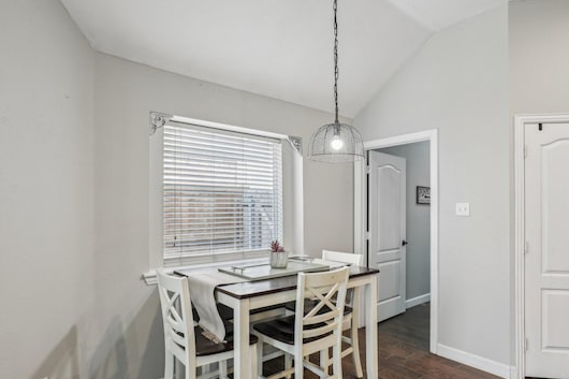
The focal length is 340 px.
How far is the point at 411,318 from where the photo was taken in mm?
4277

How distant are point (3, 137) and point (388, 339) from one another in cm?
366

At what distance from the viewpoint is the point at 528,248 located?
9.39ft

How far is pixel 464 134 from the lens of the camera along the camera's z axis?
3.16m

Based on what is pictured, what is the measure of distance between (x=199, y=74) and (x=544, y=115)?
2.84 meters

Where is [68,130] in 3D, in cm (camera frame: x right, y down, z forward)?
(-131, -35, 204)

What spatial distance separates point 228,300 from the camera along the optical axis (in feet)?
6.73

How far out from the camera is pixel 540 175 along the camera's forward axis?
9.41ft

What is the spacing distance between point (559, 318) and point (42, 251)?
3743 millimetres

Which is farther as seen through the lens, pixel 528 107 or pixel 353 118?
pixel 353 118

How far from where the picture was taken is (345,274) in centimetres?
221

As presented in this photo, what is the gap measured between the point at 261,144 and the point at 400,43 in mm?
1700

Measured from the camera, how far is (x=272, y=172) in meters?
3.50

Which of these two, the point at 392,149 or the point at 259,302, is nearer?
the point at 259,302

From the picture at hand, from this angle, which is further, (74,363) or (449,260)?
(449,260)

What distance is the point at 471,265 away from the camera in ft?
10.1

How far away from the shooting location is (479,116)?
121 inches

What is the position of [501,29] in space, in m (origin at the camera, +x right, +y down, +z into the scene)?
(1.82, -1.34, 2.95)

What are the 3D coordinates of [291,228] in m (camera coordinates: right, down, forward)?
(0.07, 0.41, 3.59)

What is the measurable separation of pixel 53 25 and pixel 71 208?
105cm

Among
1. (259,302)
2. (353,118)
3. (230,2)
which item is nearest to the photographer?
(259,302)

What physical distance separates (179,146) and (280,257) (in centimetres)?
123

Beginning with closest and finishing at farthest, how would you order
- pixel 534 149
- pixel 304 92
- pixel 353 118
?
pixel 534 149 < pixel 304 92 < pixel 353 118
